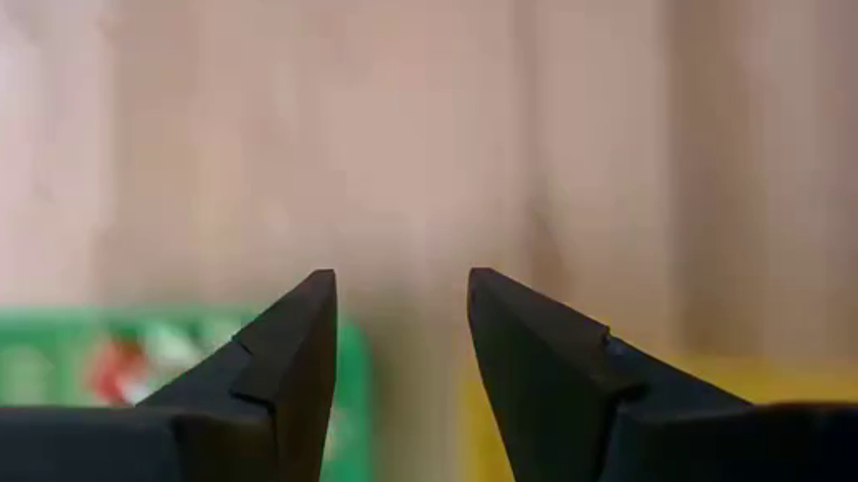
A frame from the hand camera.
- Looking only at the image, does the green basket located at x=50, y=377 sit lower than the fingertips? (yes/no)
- Yes.
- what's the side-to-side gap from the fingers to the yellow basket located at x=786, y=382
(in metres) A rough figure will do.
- 0.13 m to the right.
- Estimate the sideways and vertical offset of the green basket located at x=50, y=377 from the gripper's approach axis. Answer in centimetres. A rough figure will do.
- 13 cm to the left and 8 cm down.
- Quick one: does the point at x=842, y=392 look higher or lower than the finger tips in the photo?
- Lower.
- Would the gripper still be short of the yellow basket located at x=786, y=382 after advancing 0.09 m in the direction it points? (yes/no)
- No.
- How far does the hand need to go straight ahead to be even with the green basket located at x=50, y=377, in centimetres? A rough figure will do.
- About 8 cm.
